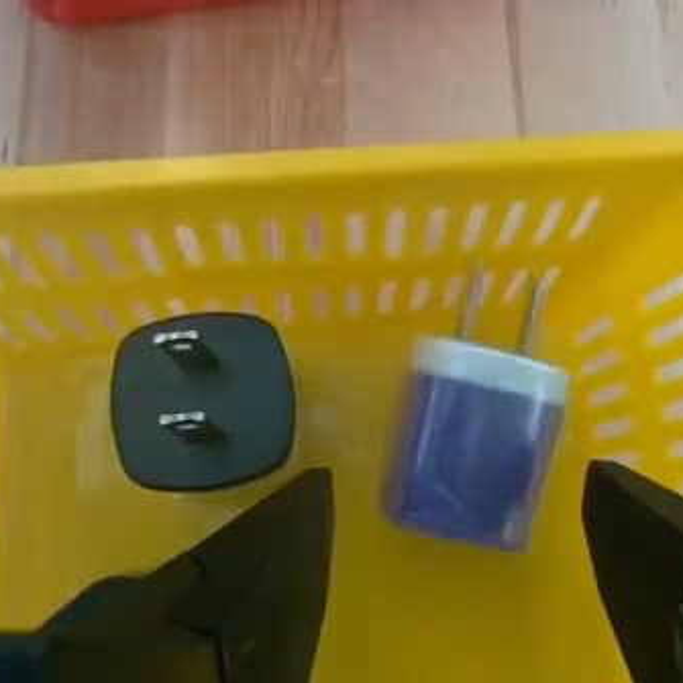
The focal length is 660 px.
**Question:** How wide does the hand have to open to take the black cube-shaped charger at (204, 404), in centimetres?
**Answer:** 2.9

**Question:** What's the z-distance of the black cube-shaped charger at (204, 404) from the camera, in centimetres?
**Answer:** 10.7

